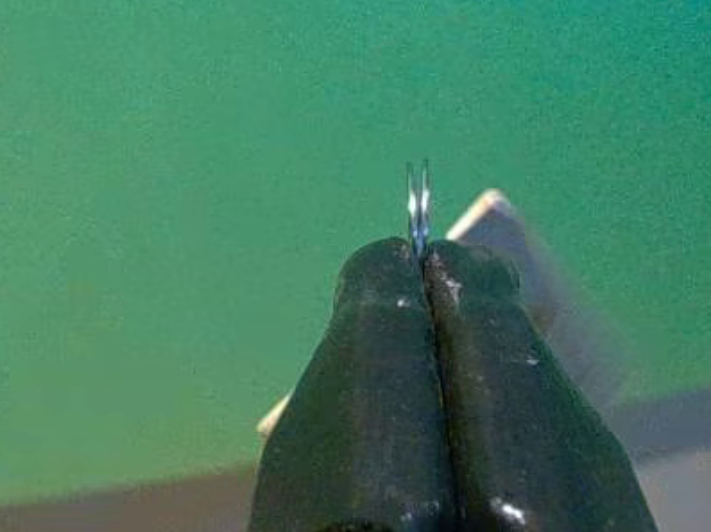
the spot at (x=491, y=464) distance from viewpoint:
6 centimetres
Euclidean distance the spot at (x=491, y=464) to the spot at (x=344, y=60):
24 centimetres
estimated 3D distance, the spot at (x=428, y=303) to the spot at (x=145, y=231):
26 centimetres
viewer distance to the spot at (x=145, y=231):
32 centimetres
the spot at (x=355, y=22) distance from viewpoint:
28 centimetres
